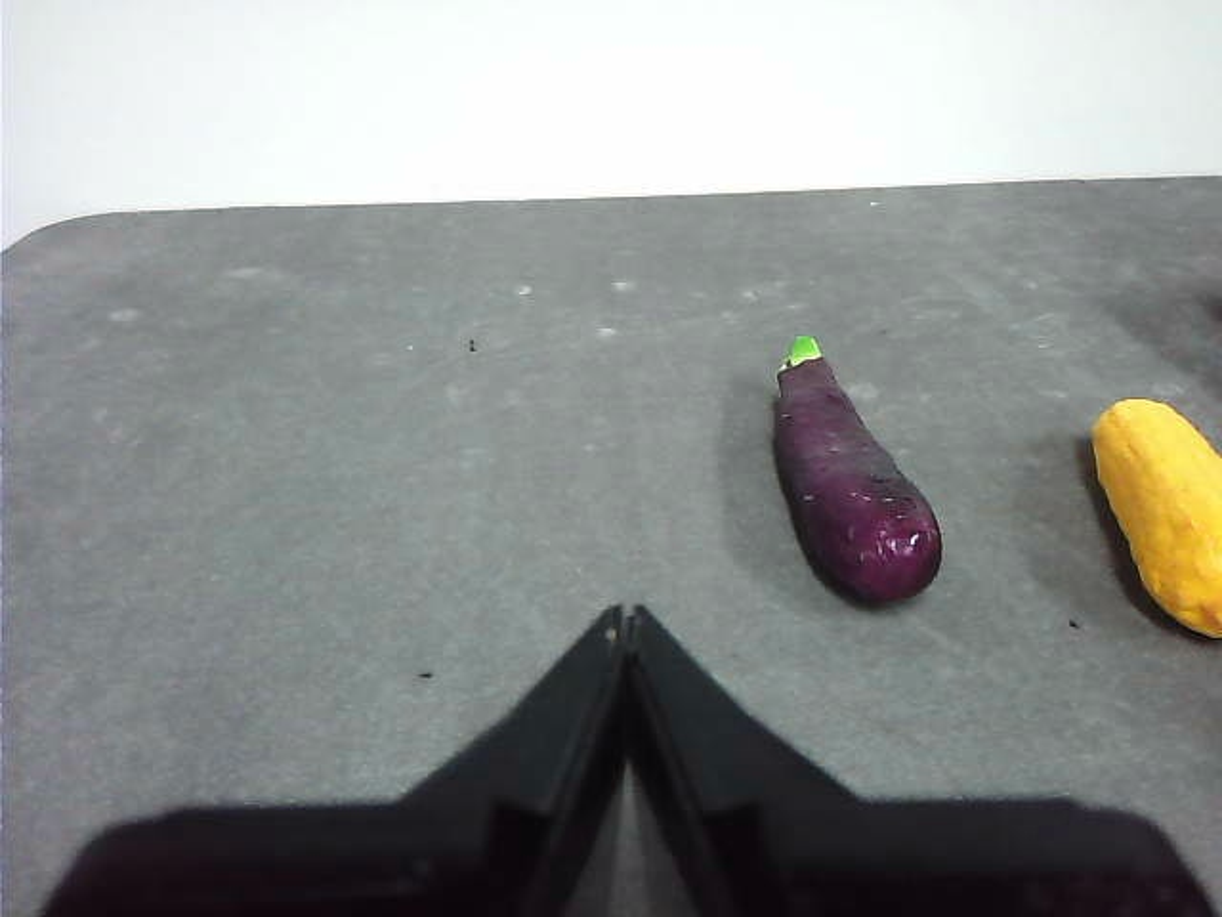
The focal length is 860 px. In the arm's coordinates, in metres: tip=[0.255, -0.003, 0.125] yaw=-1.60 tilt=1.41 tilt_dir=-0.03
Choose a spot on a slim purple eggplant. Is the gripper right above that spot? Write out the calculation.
Slim purple eggplant: at (854, 488)
Going straight down, the gripper lands: below the image
Offset right in the image ~ 0.081 m
Offset up in the image ~ 0.156 m
Image right, in the arm's axes = (cos(yaw), sin(yaw)) = (cos(-1.60), sin(-1.60)) = (-0.029, -1.000)
Image up, in the arm's axes = (-sin(yaw), cos(yaw)) = (1.000, -0.029)
Move = offset right * image right + offset up * image up = 0.081 * (-0.029, -1.000) + 0.156 * (1.000, -0.029) = (0.154, -0.086) m
New position = tip + move = (0.255, -0.003) + (0.154, -0.086) = (0.409, -0.089) m
Distance to move = sqrt(0.154**2 + (-0.086)**2) = 0.176 m
Lined up (within 0.02 m)? 0.176 >= 0.02, so no
